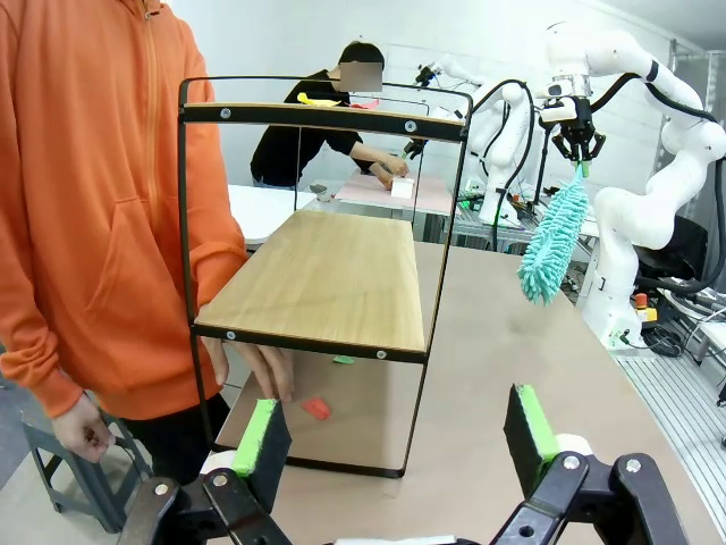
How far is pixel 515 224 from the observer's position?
1982 millimetres

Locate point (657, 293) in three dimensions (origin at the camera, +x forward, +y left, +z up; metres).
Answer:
(1.142, -0.955, -0.001)

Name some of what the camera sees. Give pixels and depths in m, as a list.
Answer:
- shelf [324, 274]: 0.444 m

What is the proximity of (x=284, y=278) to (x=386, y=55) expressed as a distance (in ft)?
10.894

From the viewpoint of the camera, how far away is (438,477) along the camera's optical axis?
15.77 inches

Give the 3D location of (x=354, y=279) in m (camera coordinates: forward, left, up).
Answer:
(0.439, 0.019, 0.014)

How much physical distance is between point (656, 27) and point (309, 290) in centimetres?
430.1

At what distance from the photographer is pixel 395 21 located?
9.626 feet

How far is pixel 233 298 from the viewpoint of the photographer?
0.375 m

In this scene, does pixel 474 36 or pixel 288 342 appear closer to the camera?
pixel 288 342

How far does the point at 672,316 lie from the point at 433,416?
3.565 feet

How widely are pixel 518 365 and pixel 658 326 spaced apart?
774mm

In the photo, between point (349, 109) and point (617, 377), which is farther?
point (617, 377)

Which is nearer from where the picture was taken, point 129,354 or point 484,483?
point 484,483

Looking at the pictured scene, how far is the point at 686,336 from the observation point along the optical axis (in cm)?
97.8

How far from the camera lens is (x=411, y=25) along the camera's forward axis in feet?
9.656

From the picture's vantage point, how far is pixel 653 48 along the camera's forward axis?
107.06 inches

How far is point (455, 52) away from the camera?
302.8cm
